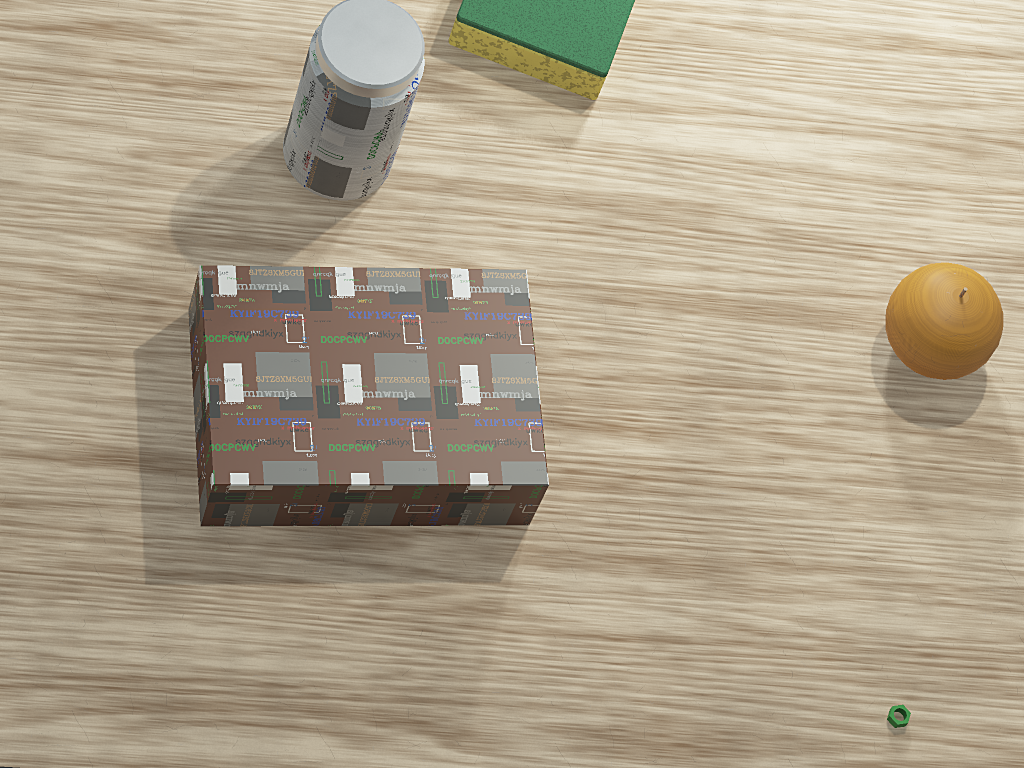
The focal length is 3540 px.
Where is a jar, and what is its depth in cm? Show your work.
Location: (354, 98)
Endpoints: (300, 80), (408, 116)
Size in pixels = √((408 - 300)² + (116 - 80)²) = 114 px
Physical size ≈ 7.3 cm
Distance = focal length × physical size / size in pixels = 3540 × 7.3 / 114 = 226.7 cm
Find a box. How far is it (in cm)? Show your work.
Location: (365, 397)
Endpoints: (193, 395), (539, 395)
Size in pixels = 539 - 193 = 346 px
Physical size ≈ 22.1 cm
Distance = focal length × physical size / size in pixels = 3540 × 22.1 / 346 = 226.1 cm
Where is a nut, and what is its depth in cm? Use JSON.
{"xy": [903, 712], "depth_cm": 228.5}
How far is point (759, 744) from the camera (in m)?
2.26
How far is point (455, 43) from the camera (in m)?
2.44
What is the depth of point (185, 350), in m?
2.30
